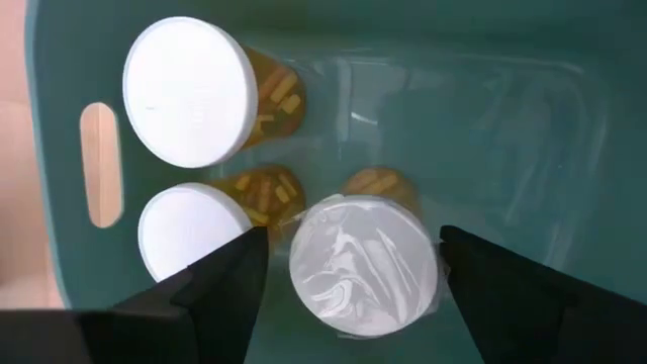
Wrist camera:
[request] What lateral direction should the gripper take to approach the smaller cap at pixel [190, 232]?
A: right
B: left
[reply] B
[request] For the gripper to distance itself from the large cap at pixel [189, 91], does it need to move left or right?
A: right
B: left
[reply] A
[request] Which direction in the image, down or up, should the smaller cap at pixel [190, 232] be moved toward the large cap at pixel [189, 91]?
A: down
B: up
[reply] B
